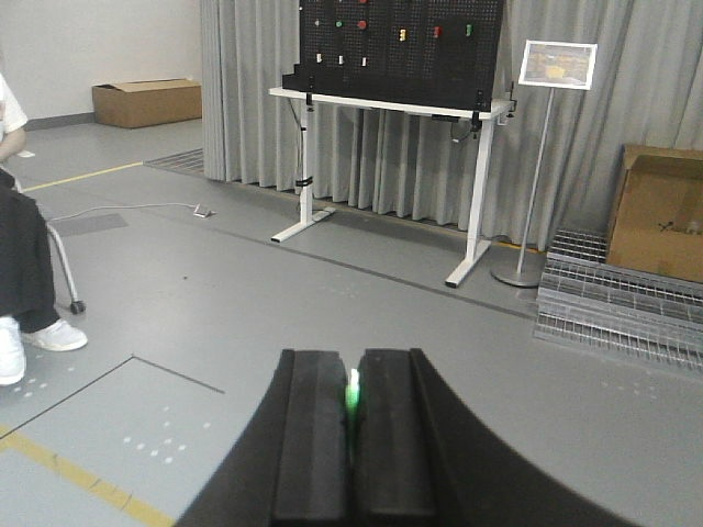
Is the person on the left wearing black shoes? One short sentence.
No, the person's shoes are white.
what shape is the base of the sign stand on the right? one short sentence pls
The base of the sign stand is a round, flat disc.
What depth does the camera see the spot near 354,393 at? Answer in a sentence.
The spot near 354,393 has a depth from the camera of 0.3 ft.
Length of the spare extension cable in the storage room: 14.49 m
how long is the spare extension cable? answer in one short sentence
The spare extension cable is 14.49 m long.
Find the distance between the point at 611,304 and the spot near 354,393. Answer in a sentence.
A string stretched from the point at 611,304 to the spot near 354,393 would measure 7.7 ft.
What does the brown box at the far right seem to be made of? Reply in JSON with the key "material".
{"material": "cardboard"}
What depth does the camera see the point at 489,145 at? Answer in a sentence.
The point at 489,145 lies at roughly 8.3 ft from the camera.
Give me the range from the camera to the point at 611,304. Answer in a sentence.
The distance from the camera to the point at 611,304 is 7.2 ft.
